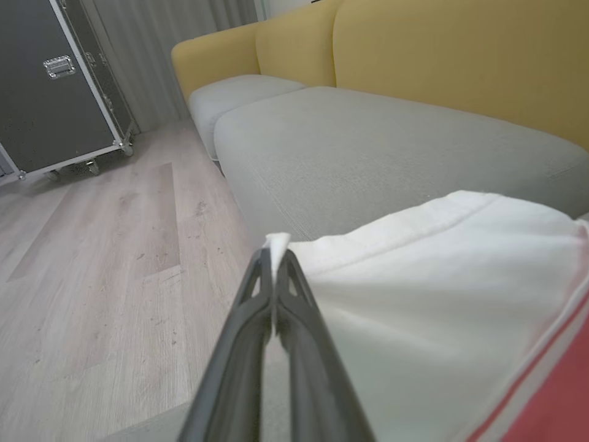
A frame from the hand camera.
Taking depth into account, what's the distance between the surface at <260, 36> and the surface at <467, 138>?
approximately 1.99 m
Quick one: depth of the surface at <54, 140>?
approximately 1.84 m
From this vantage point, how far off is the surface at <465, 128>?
approximately 0.63 m
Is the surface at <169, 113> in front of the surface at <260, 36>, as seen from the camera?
no
